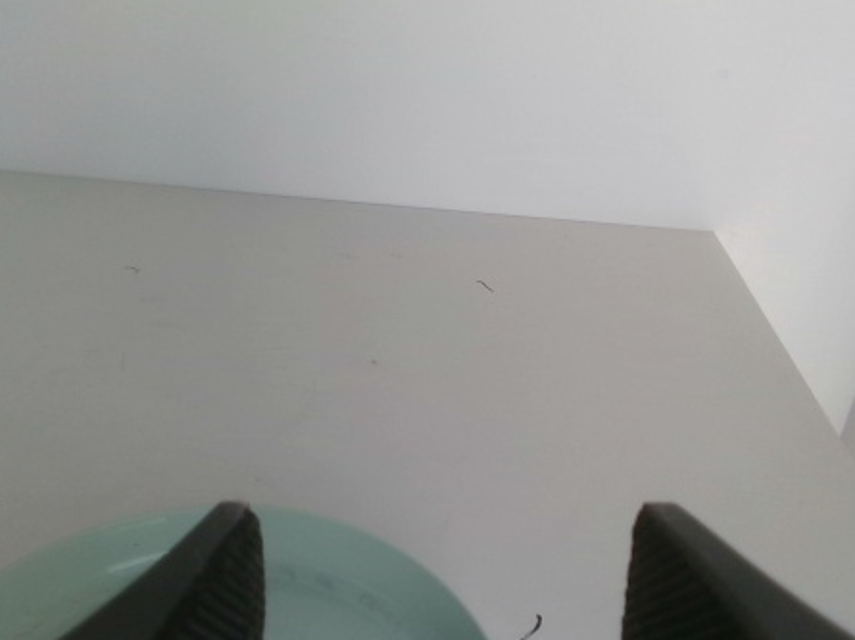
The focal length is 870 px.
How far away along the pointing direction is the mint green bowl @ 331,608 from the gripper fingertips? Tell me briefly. Around 15.6 centimeters forward.
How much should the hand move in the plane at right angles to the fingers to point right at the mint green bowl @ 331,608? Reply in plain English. 3.4 centimeters left and 13.0 centimeters down to line up with the mint green bowl @ 331,608.
